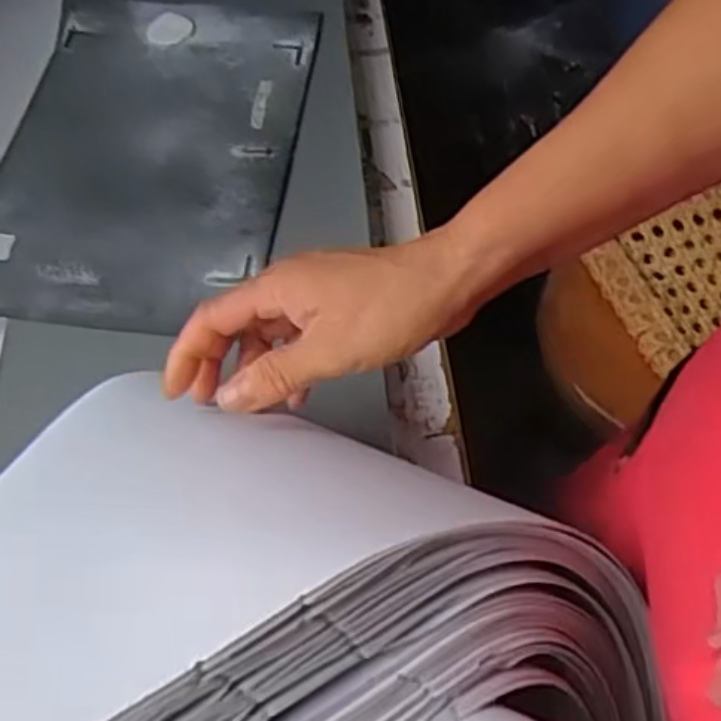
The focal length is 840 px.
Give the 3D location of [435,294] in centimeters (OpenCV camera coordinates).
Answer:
(3.2, -2.9, 36.2)

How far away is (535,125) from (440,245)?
2.671 feet

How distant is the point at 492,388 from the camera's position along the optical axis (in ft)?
3.453

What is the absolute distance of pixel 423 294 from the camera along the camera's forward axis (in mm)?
361

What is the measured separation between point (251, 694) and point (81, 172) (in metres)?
0.478

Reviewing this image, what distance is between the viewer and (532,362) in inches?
40.94

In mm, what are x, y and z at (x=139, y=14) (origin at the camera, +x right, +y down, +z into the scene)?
(-194, -303, 730)

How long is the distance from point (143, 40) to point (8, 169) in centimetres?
17.6

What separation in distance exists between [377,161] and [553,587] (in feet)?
1.461

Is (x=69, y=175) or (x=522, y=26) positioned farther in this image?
(x=522, y=26)

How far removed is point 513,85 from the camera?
1.182 m

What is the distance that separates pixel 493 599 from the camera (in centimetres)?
31.9

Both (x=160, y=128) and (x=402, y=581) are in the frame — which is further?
(x=160, y=128)

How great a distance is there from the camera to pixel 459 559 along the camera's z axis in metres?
0.309

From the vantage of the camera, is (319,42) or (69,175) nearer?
(69,175)

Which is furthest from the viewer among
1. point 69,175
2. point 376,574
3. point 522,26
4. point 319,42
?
point 522,26

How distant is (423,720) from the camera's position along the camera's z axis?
0.978 ft

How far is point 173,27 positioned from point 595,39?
2.203 ft

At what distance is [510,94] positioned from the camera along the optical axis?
1.187m

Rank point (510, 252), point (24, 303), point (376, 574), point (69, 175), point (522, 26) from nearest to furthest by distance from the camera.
point (376, 574) → point (510, 252) → point (24, 303) → point (69, 175) → point (522, 26)

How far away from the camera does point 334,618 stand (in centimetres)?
28.2

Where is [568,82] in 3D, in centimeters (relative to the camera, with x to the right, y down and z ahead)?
(28.8, -38.5, 117.5)

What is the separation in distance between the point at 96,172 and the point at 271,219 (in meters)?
0.144
